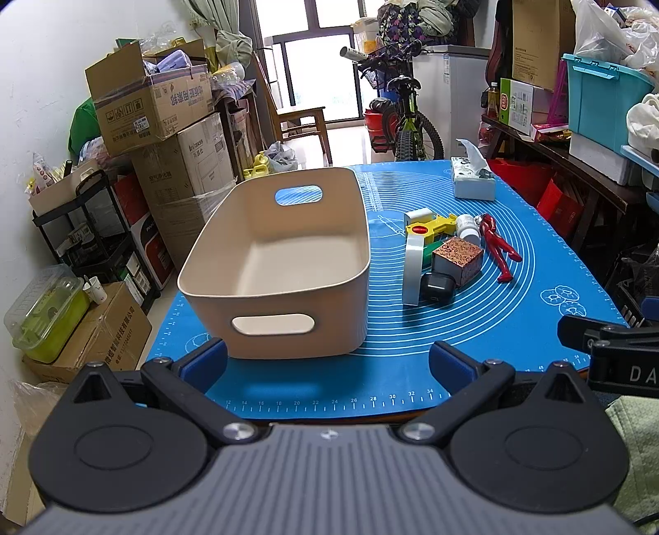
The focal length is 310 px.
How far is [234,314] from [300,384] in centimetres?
10.5

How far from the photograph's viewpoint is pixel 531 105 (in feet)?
2.831

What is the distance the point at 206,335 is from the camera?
0.381 meters

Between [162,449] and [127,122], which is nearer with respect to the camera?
[162,449]

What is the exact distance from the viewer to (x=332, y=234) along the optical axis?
20.82 inches

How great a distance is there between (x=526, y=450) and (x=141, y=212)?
132.8 cm

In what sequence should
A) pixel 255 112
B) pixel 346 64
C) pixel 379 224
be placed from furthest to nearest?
pixel 346 64 → pixel 255 112 → pixel 379 224

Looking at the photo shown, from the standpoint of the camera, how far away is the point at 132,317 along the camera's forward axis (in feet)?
3.005

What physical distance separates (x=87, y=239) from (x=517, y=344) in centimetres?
130.7

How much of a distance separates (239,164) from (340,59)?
2.139m

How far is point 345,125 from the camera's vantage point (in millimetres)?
3155

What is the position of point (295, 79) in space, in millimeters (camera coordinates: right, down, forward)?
(-390, -2017, 2796)

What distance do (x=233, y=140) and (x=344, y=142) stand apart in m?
1.577

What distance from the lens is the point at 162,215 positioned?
1088mm

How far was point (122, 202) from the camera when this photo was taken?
0.955m

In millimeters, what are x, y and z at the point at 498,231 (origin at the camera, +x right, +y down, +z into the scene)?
(299, -69, 491)

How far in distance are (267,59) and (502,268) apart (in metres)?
2.660

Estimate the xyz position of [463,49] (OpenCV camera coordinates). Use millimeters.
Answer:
(683, -1142, 1180)

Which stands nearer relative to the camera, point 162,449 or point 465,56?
point 162,449

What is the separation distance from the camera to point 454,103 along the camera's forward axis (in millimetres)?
1376

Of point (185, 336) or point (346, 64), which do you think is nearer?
point (185, 336)

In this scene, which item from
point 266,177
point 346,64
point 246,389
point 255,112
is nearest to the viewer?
point 246,389

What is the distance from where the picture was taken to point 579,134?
0.685m
